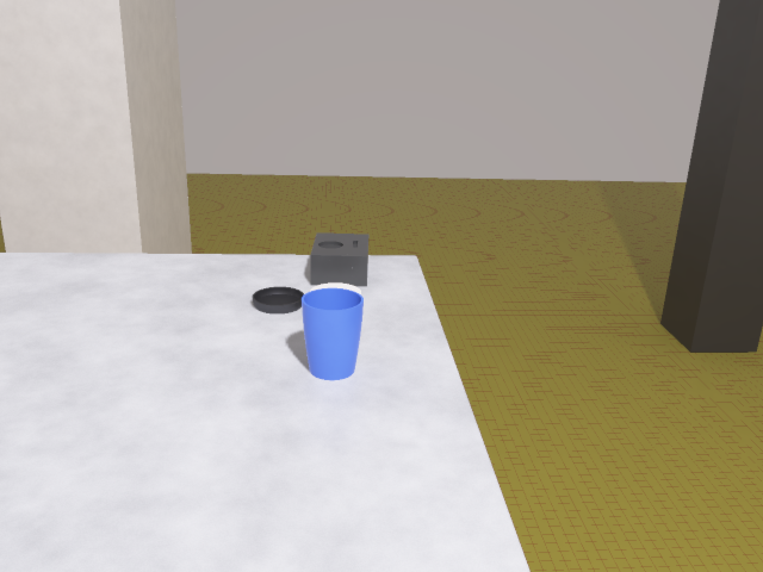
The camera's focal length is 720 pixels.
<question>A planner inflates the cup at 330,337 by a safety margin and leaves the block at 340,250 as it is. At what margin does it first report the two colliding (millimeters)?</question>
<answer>174</answer>
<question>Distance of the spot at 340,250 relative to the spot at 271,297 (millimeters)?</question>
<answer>97</answer>
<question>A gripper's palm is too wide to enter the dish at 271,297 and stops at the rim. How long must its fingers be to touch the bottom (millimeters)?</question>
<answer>7</answer>
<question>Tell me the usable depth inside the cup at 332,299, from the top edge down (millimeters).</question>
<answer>61</answer>
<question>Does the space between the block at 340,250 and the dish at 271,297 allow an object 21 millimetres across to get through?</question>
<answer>Yes.</answer>
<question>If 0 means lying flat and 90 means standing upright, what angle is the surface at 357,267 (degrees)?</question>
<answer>90</answer>
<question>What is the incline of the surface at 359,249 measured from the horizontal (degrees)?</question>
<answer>5</answer>
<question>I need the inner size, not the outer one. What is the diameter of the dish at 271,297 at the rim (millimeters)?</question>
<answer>49</answer>
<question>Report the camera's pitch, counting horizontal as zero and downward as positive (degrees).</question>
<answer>21</answer>
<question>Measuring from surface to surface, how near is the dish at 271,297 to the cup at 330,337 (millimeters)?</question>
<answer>105</answer>
